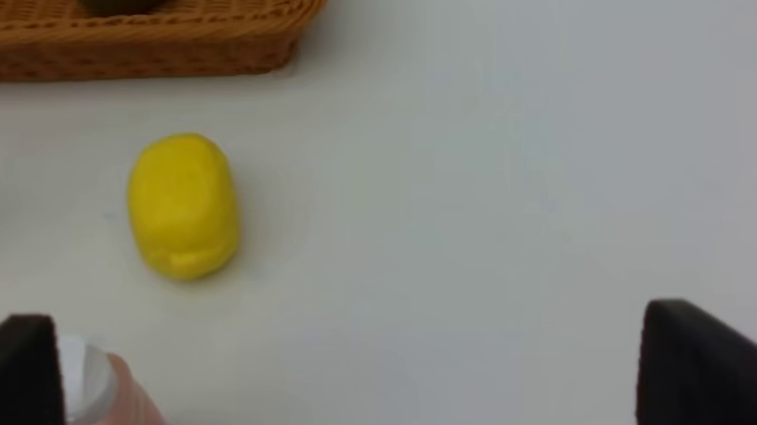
**Question:** Within the frame, could more equal-width items be lined up side by side to the left of the yellow lemon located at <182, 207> than to its right?
**Answer:** no

**Question:** Would the yellow lemon survive a crop that discards the left half of the image?
**Answer:** no

**Question:** Drag the bottle located at <115, 424> horizontally toward the nearest side edge of the frame. Which of its sides is at the front, right or left?
**Answer:** left

